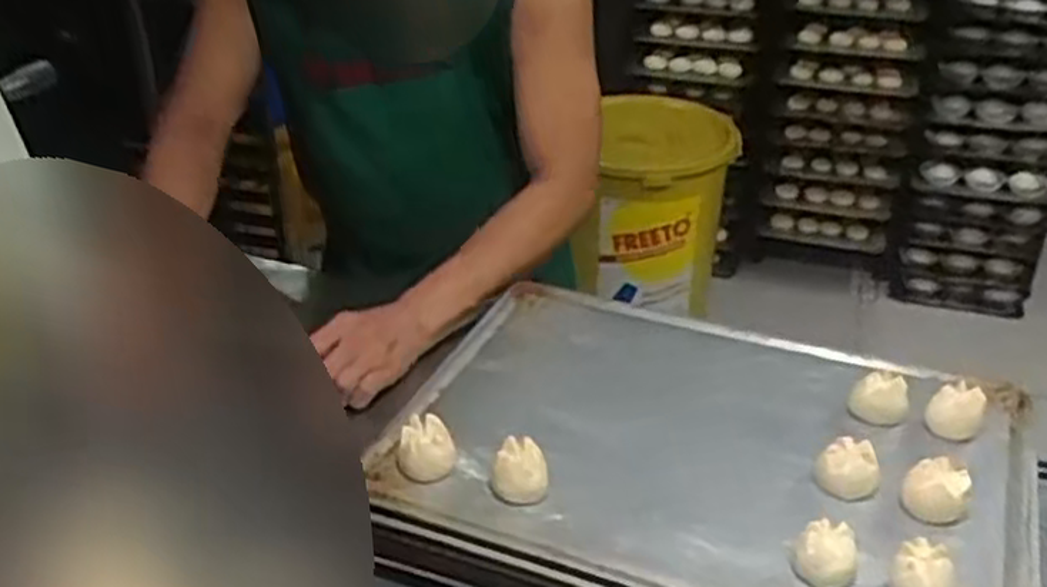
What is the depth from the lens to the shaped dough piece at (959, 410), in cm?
76.0
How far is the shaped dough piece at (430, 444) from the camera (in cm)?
72.9
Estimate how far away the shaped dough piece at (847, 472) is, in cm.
71.2
